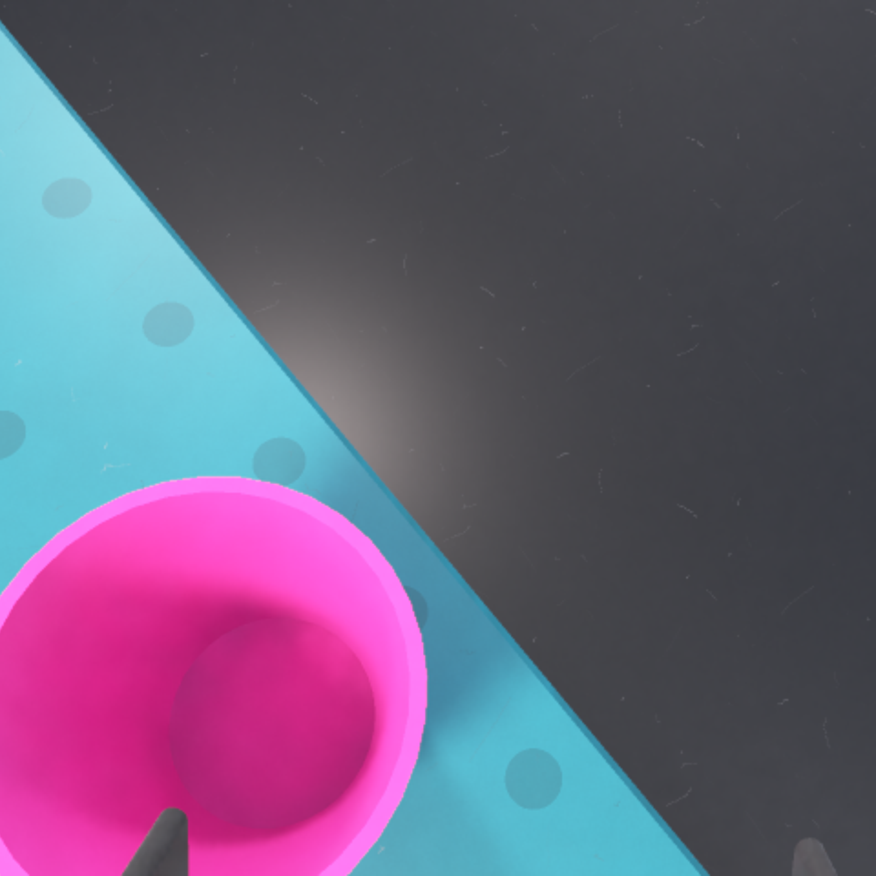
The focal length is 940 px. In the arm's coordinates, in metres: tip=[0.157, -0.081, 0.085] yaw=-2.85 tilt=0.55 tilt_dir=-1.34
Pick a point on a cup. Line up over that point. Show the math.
Cup: at (194, 688)
Going straight down, the gripper lands at: (471, 814)
Offset right in the picture ~ -0.071 m
Offset up in the picture ~ 0.027 m
Picture right, in the arm's axes = (cos(yaw), sin(yaw)) = (cos(-2.85), sin(-2.85)) = (-0.958, -0.287)
Picture up, in the arm's axes = (-sin(yaw), cos(yaw)) = (0.287, -0.958)
Move = offset right * picture right + offset up * picture up = -0.071 * (-0.958, -0.287) + 0.027 * (0.287, -0.958) = (0.076, -0.005) m
New position = tip + move = (0.157, -0.081) + (0.076, -0.005) = (0.233, -0.086) m
Distance to move = sqrt(0.076**2 + (-0.005)**2) = 0.076 m
Lined up before moving (within 0.02 m)? 0.076 >= 0.02, so no
